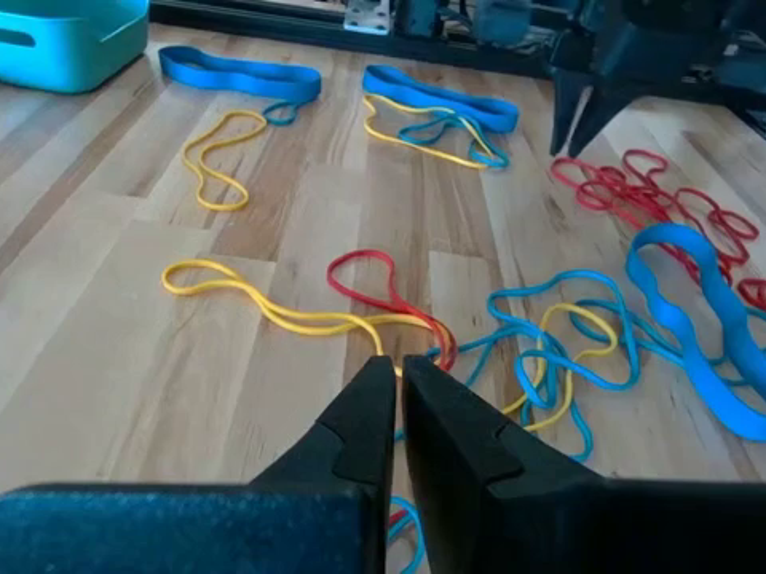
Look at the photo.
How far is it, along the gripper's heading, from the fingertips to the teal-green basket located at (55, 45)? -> 32.0cm
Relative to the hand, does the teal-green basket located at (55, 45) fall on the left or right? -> Left
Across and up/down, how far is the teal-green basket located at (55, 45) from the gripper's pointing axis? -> 23.3cm left, then 9.7cm up
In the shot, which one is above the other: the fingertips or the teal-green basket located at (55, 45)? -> The teal-green basket located at (55, 45)
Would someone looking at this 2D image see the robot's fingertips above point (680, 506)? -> Yes
